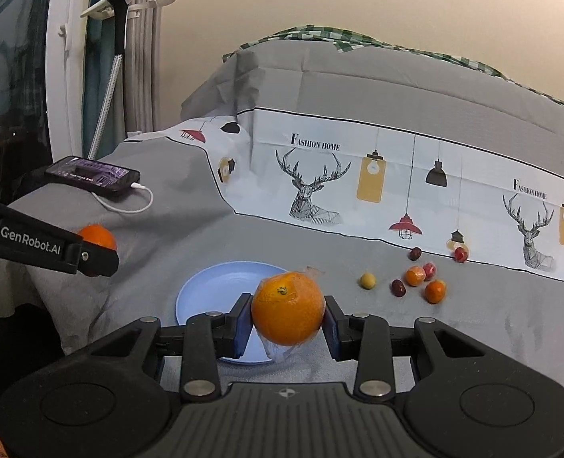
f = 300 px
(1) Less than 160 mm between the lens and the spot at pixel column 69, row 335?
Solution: No.
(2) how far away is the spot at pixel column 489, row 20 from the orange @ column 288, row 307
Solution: About 1110 mm.
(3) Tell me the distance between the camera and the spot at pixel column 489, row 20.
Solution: About 621 mm.
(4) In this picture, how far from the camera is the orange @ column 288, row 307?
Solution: About 121 mm.
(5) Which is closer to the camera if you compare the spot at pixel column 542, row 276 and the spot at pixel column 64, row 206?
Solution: The spot at pixel column 64, row 206.
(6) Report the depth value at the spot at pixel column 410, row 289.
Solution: About 500 mm.
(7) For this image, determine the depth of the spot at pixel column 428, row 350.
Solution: About 70 mm.
